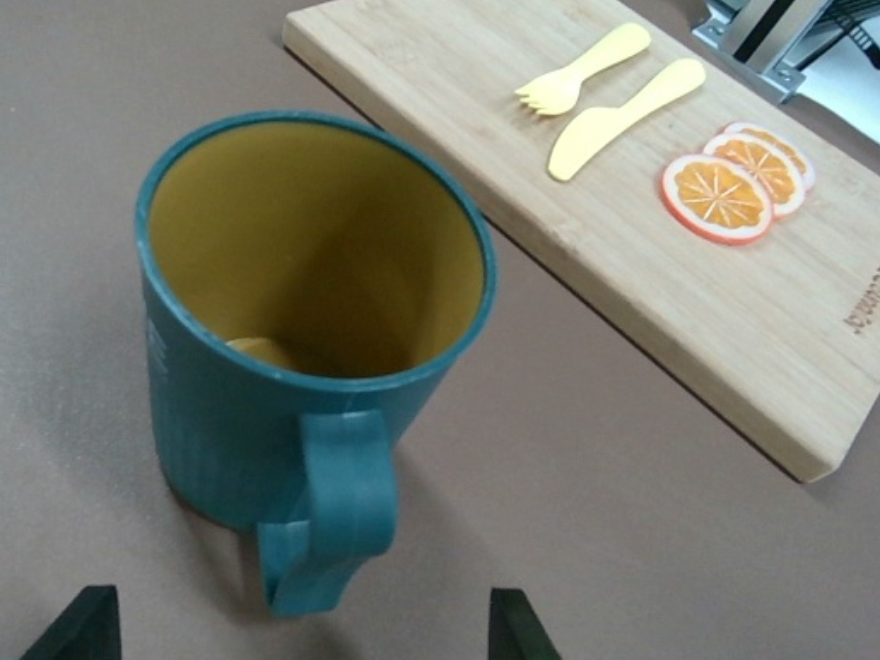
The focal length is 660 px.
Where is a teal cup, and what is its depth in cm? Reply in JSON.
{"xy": [318, 264], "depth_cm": 20.7}
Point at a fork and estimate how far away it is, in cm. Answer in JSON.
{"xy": [551, 93], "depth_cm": 34.6}
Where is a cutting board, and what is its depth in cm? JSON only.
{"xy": [771, 327], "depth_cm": 29.3}
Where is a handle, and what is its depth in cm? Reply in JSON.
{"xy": [311, 554], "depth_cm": 13.3}
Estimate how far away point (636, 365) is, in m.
0.284
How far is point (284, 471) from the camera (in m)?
0.157
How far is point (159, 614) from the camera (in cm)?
18.7
